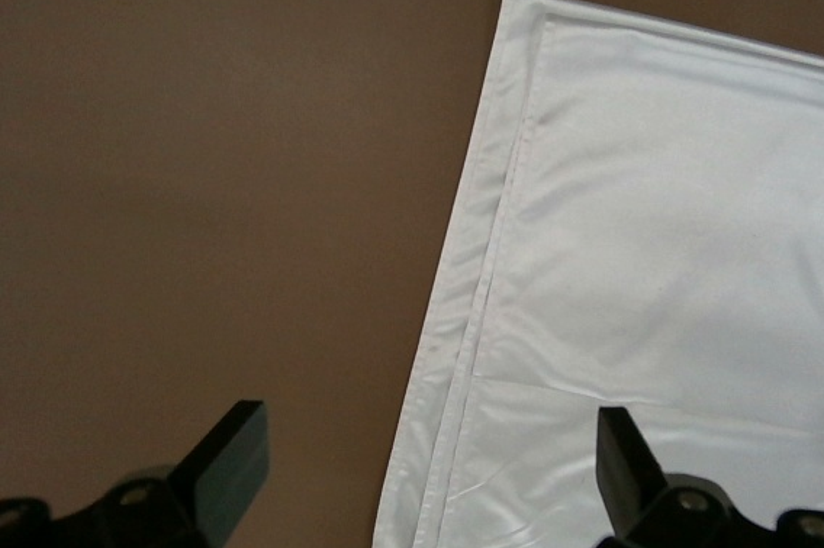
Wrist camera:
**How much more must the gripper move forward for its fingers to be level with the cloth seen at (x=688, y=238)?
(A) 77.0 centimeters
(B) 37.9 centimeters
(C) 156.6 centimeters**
(B) 37.9 centimeters

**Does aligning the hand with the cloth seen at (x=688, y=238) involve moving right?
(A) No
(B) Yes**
(B) Yes

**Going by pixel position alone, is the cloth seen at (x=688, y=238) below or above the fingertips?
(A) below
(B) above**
(B) above

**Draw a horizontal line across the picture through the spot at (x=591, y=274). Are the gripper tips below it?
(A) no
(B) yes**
(B) yes

